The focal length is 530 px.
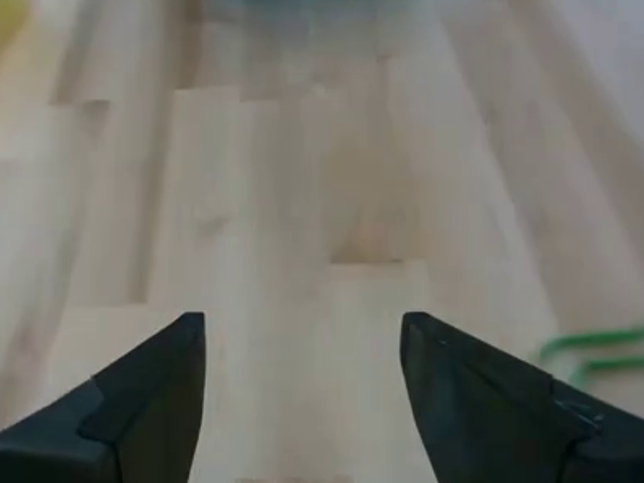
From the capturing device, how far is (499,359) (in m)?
0.086

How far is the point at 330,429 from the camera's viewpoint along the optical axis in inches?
8.14

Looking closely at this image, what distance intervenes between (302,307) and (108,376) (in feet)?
0.550

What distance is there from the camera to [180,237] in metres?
0.264

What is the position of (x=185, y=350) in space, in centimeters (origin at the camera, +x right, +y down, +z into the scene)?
(-2.2, 1.8, 8.4)

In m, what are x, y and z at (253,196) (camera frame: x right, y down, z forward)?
(-0.037, -0.024, 0.278)

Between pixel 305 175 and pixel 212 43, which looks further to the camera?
pixel 212 43

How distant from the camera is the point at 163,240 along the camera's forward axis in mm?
263

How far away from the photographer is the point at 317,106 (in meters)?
0.317

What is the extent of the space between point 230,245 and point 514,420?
202mm

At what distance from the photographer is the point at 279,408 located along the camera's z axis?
21.2cm

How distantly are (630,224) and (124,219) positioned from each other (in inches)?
9.68

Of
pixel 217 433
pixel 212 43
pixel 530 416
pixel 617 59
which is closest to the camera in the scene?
pixel 530 416

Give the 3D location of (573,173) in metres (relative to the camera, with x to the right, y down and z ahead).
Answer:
(0.123, -0.034, 0.278)

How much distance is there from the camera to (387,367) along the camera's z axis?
22.1cm

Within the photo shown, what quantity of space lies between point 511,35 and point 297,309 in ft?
0.768

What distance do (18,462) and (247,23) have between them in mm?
380

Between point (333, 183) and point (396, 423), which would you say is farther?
point (333, 183)

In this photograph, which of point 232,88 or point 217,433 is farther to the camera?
point 232,88

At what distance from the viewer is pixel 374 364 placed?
22.2 centimetres

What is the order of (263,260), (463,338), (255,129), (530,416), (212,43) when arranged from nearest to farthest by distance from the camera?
(530,416) < (463,338) < (263,260) < (255,129) < (212,43)

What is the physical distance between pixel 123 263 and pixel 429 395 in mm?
200

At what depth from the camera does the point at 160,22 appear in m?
0.382
